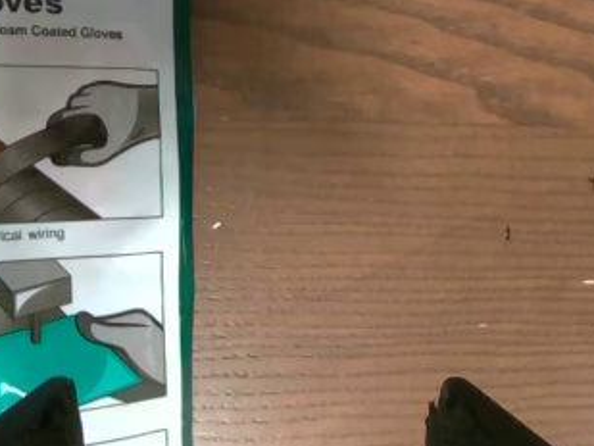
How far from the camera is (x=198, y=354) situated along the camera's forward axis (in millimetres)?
185

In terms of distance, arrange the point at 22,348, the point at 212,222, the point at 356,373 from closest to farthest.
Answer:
the point at 22,348, the point at 212,222, the point at 356,373

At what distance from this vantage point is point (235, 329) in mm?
188

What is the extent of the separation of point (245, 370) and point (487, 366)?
8.4 cm

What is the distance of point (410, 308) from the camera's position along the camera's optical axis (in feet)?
0.674

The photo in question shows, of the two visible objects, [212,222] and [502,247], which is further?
[502,247]

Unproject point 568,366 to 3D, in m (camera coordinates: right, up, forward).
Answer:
(0.095, -0.050, 0.228)

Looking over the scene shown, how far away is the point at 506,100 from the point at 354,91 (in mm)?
54

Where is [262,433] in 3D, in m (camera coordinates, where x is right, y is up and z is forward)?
(-0.011, -0.064, 0.194)

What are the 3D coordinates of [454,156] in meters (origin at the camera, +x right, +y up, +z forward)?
(0.050, 0.022, 0.204)

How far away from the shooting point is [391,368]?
0.675 feet

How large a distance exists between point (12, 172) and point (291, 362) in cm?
9.9

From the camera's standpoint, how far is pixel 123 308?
0.523 ft

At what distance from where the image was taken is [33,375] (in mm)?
151

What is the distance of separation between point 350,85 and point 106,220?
0.084 m

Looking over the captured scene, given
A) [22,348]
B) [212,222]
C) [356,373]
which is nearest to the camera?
[22,348]

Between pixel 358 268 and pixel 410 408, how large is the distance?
0.167 feet

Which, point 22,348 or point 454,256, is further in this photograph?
point 454,256

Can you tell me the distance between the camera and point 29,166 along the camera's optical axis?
0.487 feet

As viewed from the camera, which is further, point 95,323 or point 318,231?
point 318,231

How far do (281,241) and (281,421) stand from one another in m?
0.056

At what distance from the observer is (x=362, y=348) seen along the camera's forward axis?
0.202 metres

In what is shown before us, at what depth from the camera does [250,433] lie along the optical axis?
0.193 meters
